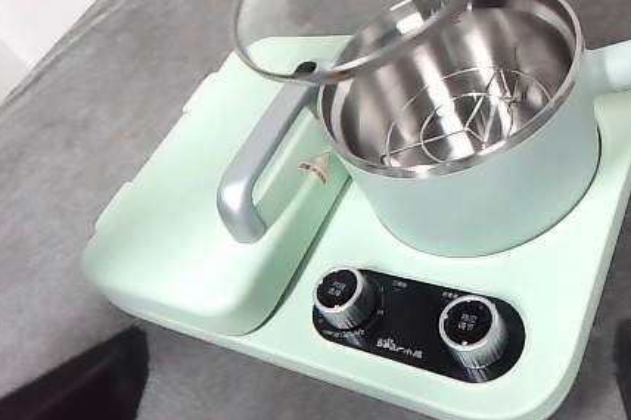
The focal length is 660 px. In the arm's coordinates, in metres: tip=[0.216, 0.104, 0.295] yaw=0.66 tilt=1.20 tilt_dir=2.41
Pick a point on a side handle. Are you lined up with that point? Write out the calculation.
Side handle: at (239, 214)
Going straight down, the gripper lands: below the picture
Offset right in the picture ≈ -0.159 m
Offset up in the picture ≈ 0.214 m
Picture right, in the arm's axes = (cos(yaw), sin(yaw)) = (cos(0.66), sin(0.66)) = (0.790, 0.613)
Picture up, in the arm's axes = (-sin(yaw), cos(yaw)) = (-0.613, 0.790)
Move = offset right × picture right + offset up × picture up = -0.159 × (0.790, 0.613) + 0.214 × (-0.613, 0.790) = (-0.257, 0.072) m
Target = tip + move = (0.216, 0.104) + (-0.257, 0.072) = (-0.041, 0.176) m
Distance to move = √((-0.257)² + 0.072²) = 0.267 m
Lined up (within 0.02 m)? 0.267 ≥ 0.02, so no
